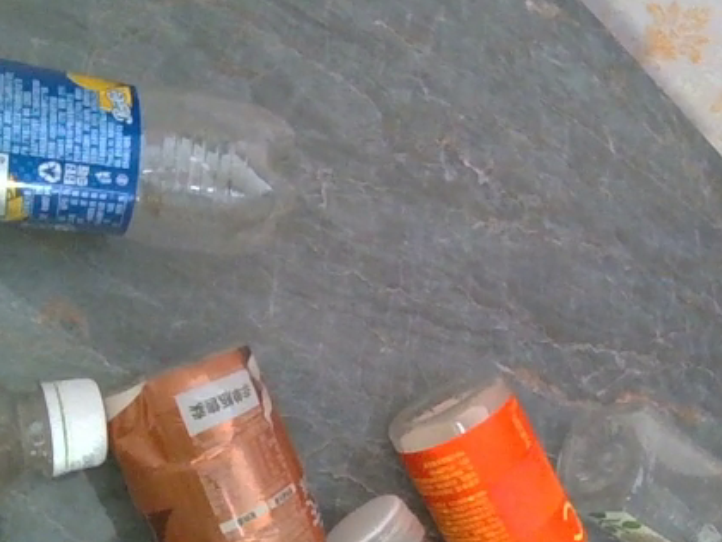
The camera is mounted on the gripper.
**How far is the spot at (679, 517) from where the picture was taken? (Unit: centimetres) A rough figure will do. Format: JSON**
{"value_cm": 33}

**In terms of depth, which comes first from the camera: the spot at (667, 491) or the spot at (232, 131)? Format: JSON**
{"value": "spot at (232, 131)"}

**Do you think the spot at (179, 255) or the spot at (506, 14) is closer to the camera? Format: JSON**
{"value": "spot at (179, 255)"}

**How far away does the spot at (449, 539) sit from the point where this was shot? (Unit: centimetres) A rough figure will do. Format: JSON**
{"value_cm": 29}

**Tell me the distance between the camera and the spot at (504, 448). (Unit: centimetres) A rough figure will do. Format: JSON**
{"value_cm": 28}

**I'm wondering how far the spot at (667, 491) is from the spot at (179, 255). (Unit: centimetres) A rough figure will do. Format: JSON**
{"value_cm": 26}

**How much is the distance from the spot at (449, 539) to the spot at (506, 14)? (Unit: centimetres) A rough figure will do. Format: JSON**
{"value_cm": 35}

